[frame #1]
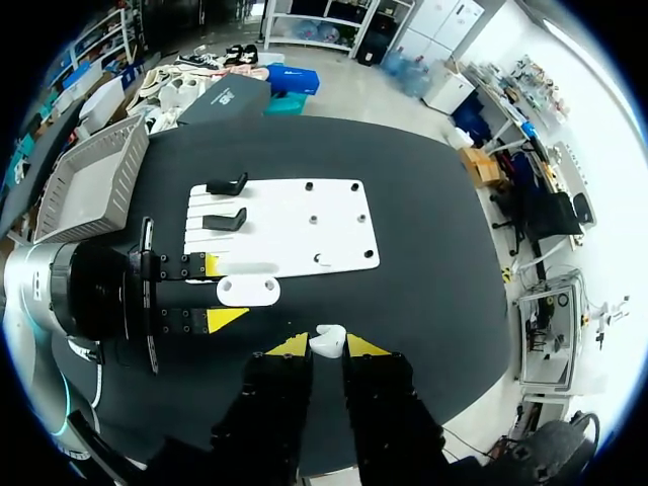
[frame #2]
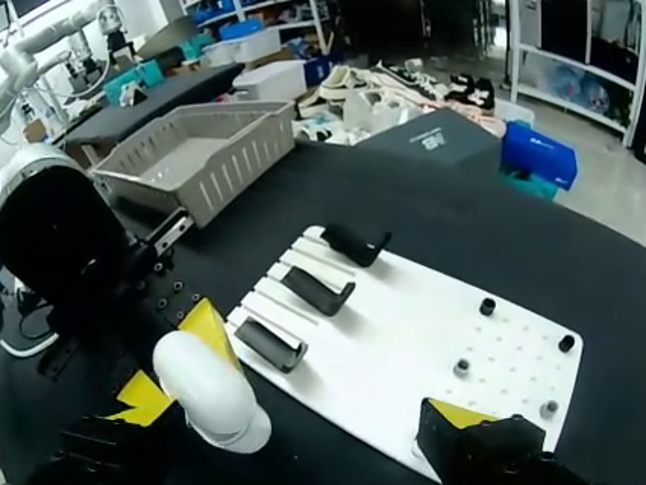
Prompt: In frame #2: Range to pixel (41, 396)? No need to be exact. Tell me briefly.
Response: The camera's distance to pixel (41, 396) comes out to 25 cm.

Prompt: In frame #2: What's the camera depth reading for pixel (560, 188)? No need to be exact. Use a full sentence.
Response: Relative to the camera, pixel (560, 188) sits at a depth of 100 cm.

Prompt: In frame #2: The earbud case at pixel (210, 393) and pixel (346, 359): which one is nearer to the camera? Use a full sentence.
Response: From the camera's viewpoint, the closer of the earbud case at pixel (210, 393) and pixel (346, 359) is the earbud case at pixel (210, 393).

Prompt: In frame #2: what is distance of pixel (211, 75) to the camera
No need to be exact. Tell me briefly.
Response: Pixel (211, 75) is at a depth of 126 cm.

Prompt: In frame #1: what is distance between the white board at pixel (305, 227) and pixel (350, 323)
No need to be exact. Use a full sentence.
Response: The Euclidean distance from the white board at pixel (305, 227) to pixel (350, 323) measures 16 cm.

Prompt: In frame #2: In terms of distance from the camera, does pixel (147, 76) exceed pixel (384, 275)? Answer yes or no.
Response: yes

